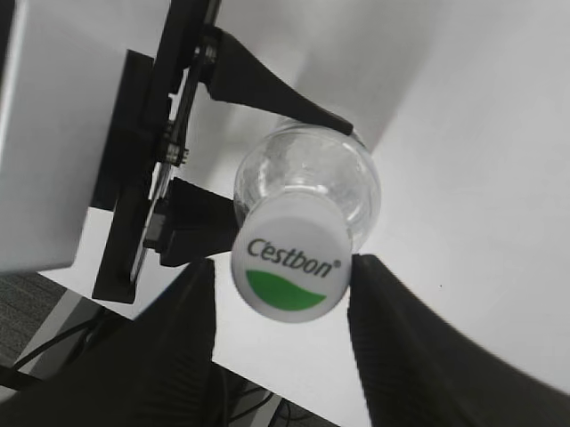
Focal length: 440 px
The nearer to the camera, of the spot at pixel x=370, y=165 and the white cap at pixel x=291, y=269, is the white cap at pixel x=291, y=269.
